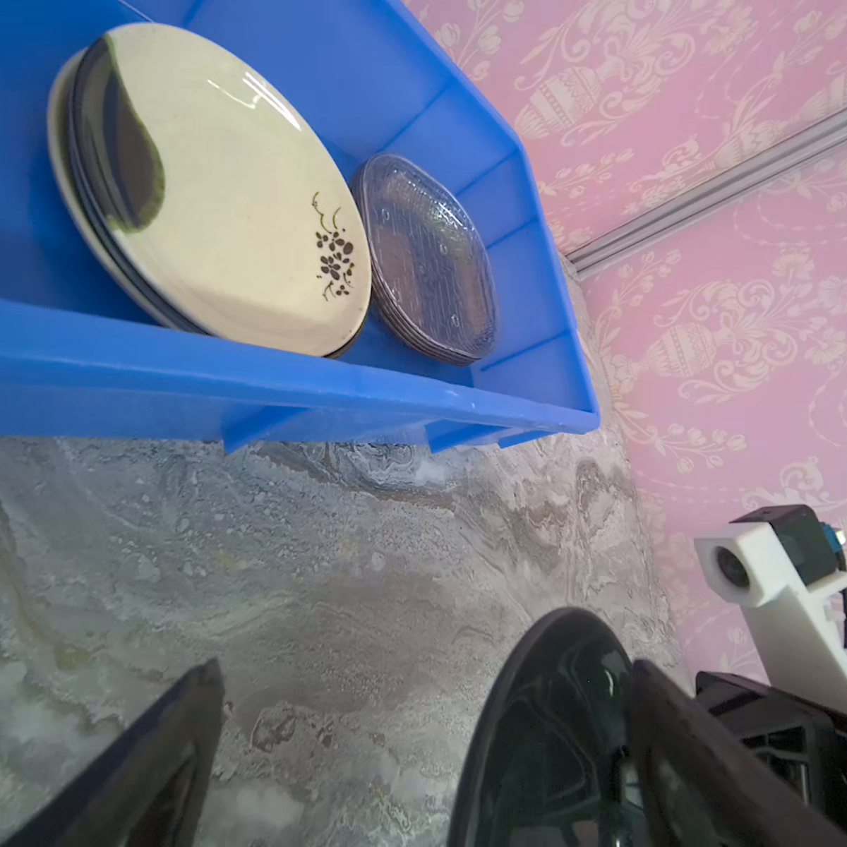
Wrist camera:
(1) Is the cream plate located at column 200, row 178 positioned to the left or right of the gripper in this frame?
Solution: left
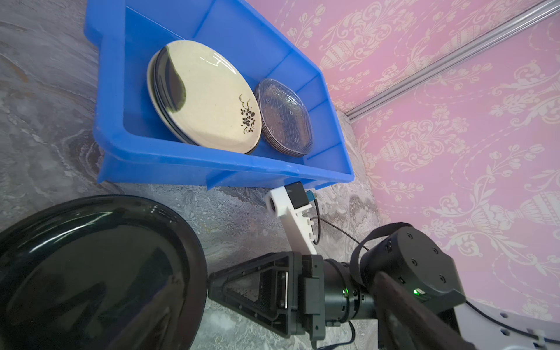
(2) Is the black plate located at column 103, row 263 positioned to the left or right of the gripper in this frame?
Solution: left
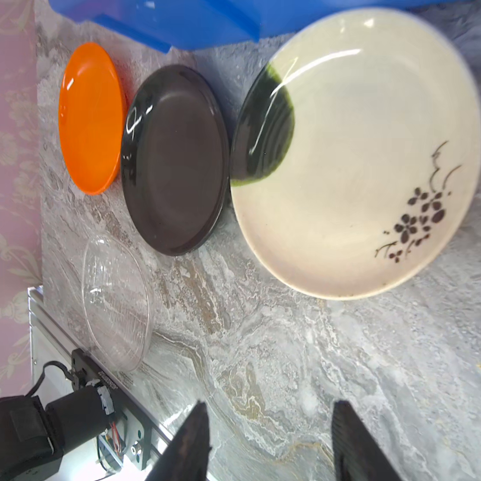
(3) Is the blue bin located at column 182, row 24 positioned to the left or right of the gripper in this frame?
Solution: left
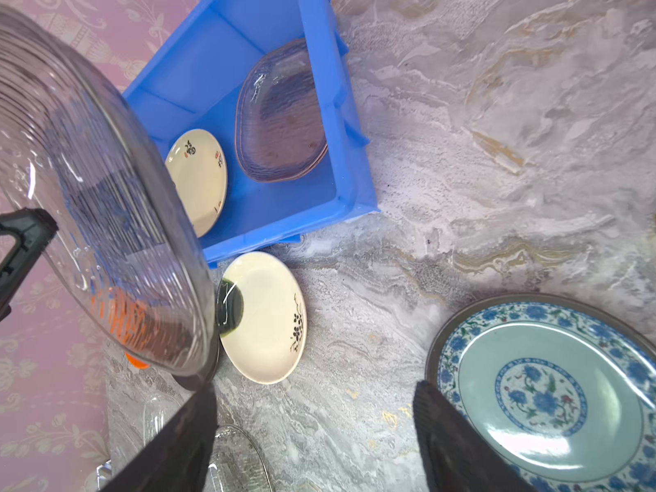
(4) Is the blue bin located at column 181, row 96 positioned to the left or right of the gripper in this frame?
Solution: left
